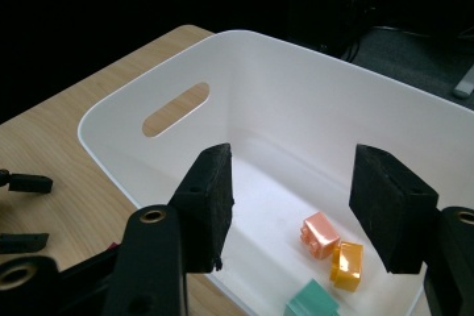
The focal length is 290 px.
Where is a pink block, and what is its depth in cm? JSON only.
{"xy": [320, 236], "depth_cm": 25.8}
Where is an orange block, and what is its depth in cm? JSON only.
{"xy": [346, 263], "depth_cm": 23.5}
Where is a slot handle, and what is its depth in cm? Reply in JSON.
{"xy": [175, 108], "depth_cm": 44.5}
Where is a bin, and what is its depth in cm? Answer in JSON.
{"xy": [418, 111], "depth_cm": 20.9}
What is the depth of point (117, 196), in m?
0.348
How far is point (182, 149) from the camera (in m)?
0.313
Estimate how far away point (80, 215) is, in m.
0.337
